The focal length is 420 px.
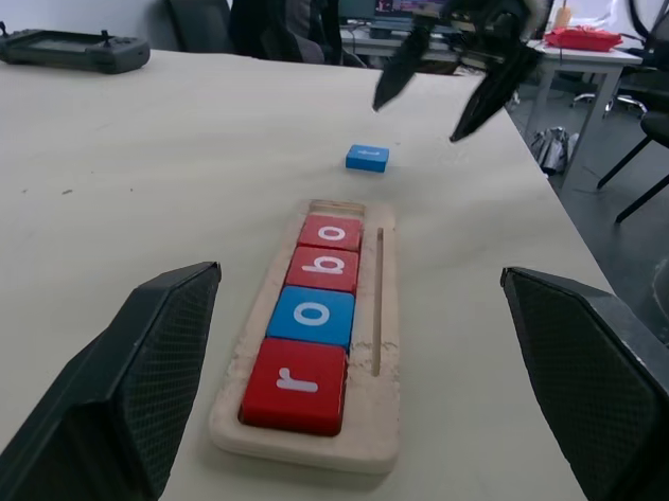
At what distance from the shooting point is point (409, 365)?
6.21 inches

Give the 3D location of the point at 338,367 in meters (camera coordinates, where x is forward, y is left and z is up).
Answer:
(0.140, -0.001, -0.039)

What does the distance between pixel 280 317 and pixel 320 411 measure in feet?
0.145

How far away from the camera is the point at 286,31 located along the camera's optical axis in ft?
3.672

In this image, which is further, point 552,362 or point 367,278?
point 367,278

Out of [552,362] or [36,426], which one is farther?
[552,362]

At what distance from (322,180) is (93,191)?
151mm

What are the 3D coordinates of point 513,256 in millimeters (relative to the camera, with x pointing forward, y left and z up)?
(229, -98, -4)

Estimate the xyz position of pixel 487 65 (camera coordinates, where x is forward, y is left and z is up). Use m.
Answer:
(0.281, -0.103, 0.125)

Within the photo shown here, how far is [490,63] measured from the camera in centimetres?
27.8

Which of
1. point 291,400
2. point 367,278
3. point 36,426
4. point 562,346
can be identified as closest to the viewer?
point 36,426

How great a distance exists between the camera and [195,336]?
8.5 cm

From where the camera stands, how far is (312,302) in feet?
0.551

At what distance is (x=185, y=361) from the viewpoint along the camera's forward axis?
0.078m

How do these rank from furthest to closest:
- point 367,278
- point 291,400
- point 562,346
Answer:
point 367,278, point 291,400, point 562,346

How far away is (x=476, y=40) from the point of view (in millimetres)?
278

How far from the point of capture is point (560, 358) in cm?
7.7

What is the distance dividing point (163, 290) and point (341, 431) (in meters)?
0.078

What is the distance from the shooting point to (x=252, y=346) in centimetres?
15.0

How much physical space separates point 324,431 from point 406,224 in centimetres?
15.0
